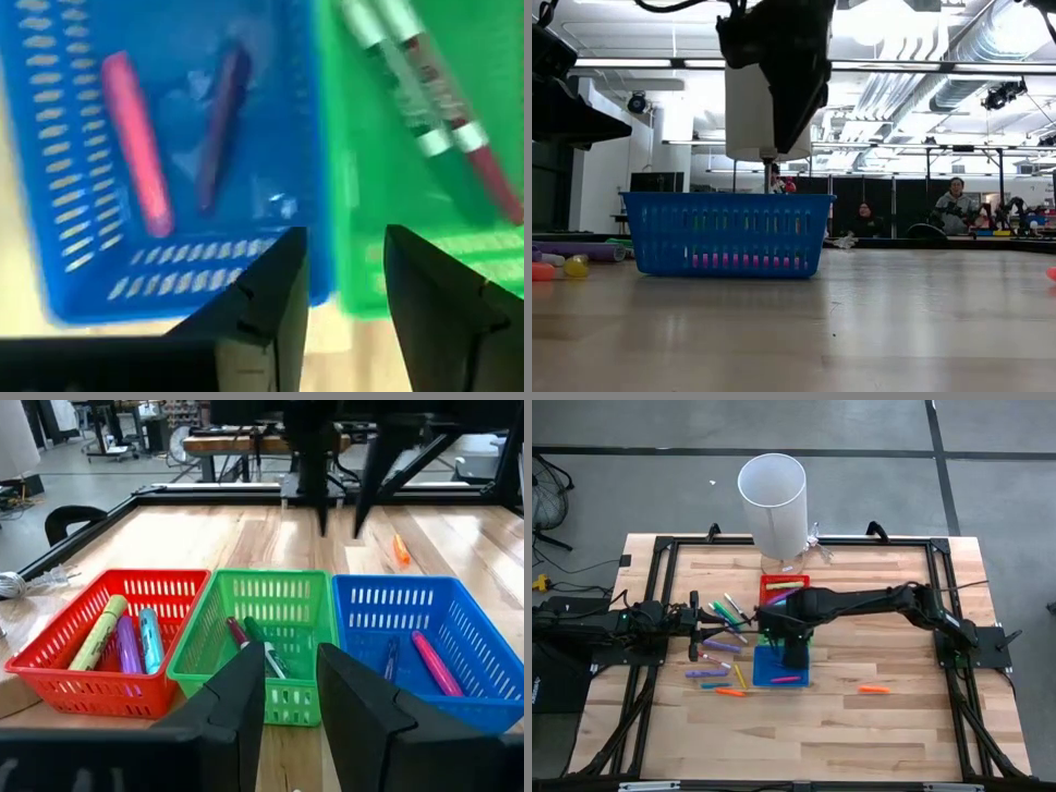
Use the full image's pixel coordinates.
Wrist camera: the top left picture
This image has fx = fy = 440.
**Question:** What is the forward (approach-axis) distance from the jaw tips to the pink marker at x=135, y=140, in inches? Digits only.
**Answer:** 4.0

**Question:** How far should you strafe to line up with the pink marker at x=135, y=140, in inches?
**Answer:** left 3.6

